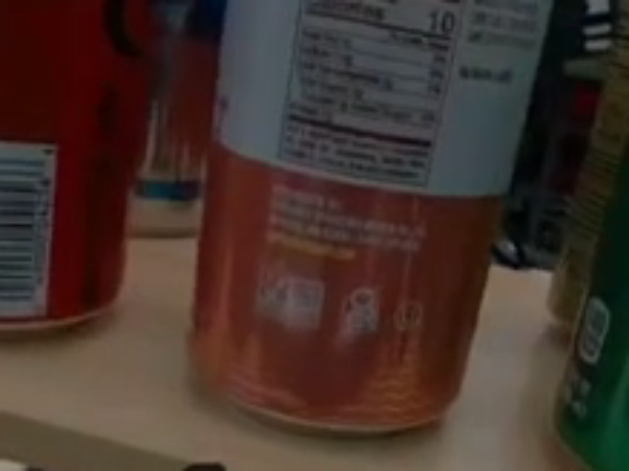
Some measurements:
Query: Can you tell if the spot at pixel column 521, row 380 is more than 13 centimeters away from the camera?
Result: Yes.
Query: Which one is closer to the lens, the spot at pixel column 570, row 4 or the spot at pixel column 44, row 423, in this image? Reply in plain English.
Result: Measured from the camera, the closer of the spot at pixel column 570, row 4 and the spot at pixel column 44, row 423 is the spot at pixel column 44, row 423.
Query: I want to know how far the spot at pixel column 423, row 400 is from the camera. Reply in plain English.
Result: Seen from the camera, the spot at pixel column 423, row 400 lies at a depth of 20.2 centimeters.
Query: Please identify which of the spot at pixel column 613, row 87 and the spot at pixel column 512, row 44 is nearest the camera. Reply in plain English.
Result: Of the spot at pixel column 613, row 87 and the spot at pixel column 512, row 44, the camera is closer to the spot at pixel column 512, row 44.
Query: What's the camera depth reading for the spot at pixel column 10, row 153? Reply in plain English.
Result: Looking through the camera, the spot at pixel column 10, row 153 is about 20.8 centimeters away.
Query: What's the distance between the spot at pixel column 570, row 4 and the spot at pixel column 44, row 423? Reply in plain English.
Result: The actual distance between the spot at pixel column 570, row 4 and the spot at pixel column 44, row 423 is close to 45.0 centimeters.
